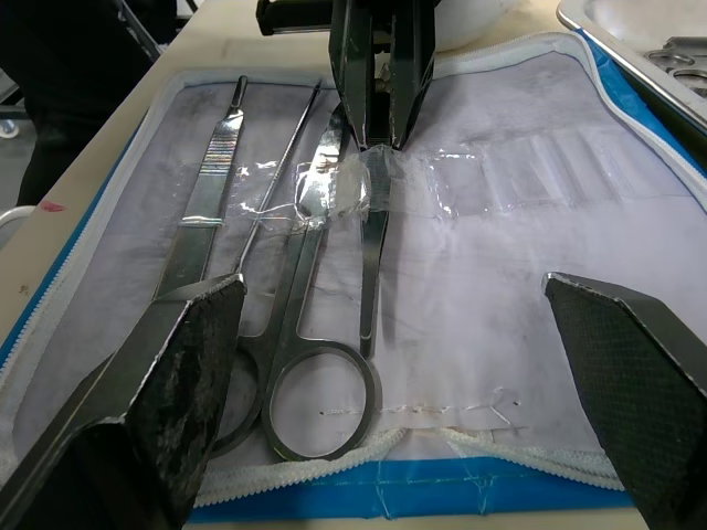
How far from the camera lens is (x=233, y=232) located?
120mm

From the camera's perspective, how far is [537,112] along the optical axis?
5.63 inches

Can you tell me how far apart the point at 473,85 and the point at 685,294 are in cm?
10.0

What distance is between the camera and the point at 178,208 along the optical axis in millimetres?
128

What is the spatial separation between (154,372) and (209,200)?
0.081 m

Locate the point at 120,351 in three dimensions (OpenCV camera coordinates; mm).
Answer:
(-34, 13, 62)

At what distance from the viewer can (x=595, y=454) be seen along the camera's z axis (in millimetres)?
76

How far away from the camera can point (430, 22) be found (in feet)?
0.492

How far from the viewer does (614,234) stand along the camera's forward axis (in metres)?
0.103

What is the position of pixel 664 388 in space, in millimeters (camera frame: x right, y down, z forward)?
(45, 19, 62)

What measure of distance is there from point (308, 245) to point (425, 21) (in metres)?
0.095

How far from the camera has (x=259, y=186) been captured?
0.133 m

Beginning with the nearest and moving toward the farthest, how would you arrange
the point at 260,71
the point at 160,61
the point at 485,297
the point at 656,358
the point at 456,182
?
the point at 656,358, the point at 485,297, the point at 456,182, the point at 260,71, the point at 160,61

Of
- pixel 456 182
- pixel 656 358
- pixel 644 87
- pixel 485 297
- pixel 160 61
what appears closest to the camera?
pixel 656 358

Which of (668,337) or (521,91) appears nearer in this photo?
(668,337)

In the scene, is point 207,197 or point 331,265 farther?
point 207,197

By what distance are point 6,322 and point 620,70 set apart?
211 millimetres

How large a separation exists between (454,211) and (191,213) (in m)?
0.075

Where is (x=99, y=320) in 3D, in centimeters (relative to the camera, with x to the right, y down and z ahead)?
(-6.1, 1.4, 10.2)

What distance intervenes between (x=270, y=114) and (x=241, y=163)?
30 millimetres

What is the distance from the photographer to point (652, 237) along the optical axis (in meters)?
0.100

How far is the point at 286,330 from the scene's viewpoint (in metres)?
0.097
